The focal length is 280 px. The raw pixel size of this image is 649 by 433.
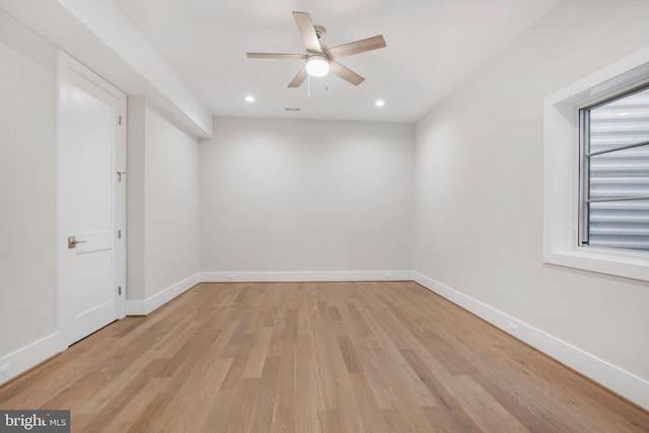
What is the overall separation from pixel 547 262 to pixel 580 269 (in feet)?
0.88

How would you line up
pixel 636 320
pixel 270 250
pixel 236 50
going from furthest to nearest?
pixel 270 250 > pixel 236 50 > pixel 636 320

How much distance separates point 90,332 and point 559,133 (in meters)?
4.64

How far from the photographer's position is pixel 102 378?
1999mm

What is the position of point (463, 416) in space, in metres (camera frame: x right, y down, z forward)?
(0.80, 1.14, 1.63)

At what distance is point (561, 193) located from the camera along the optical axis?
7.75ft

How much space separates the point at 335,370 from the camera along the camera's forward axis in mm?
2117

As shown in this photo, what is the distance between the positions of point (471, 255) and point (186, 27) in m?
3.92

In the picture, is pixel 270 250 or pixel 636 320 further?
pixel 270 250

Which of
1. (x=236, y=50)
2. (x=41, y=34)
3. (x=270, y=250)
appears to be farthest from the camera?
(x=270, y=250)

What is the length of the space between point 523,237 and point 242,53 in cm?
340

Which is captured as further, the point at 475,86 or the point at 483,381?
the point at 475,86

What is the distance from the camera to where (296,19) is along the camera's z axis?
6.72 feet

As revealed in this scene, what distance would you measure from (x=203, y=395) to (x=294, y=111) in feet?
13.7

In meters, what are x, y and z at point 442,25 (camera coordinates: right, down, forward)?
(1.08, -1.74, 2.59)

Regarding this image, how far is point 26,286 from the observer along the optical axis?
2094 mm

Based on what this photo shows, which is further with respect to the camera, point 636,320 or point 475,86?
point 475,86

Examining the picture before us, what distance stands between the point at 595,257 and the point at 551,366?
90 cm

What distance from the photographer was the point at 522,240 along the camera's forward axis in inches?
106

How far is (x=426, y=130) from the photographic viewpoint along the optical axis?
4855 mm

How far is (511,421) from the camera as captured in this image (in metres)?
1.59

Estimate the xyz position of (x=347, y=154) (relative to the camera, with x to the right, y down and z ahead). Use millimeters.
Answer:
(423, -1146, 5258)

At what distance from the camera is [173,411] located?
1659mm
